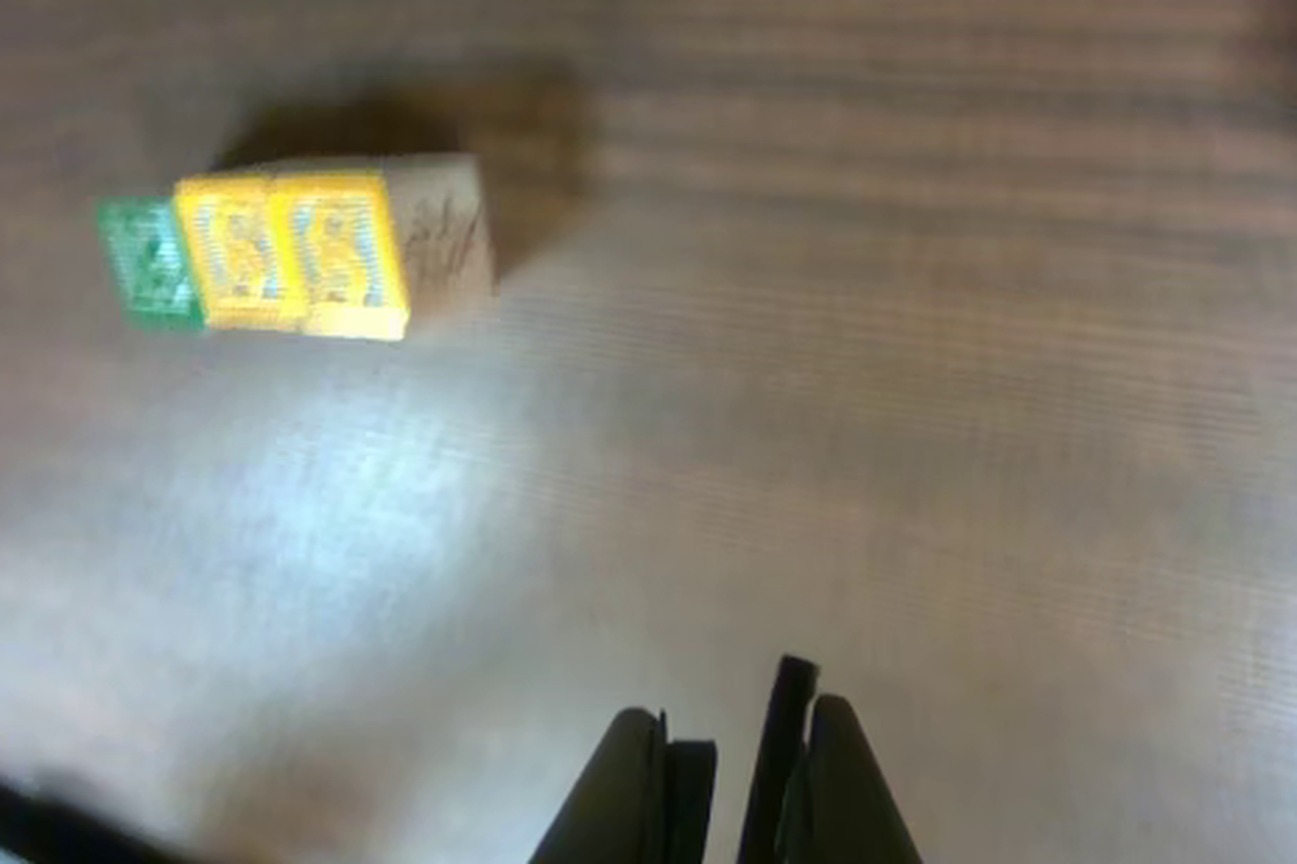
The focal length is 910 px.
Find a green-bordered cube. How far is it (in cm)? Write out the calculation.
Position in the image: (135, 219)
Edge pixels: (130, 199), (170, 327)
Size in pixels = √((170 - 130)² + (327 - 199)²) = 134 px
True size ≈ 3.1 cm
Depth = focal length × true size / size in pixels = 910 × 3.1 / 134 = 21.1 cm
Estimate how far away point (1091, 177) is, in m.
0.15
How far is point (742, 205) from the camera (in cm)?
17.7
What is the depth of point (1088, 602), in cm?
17.9
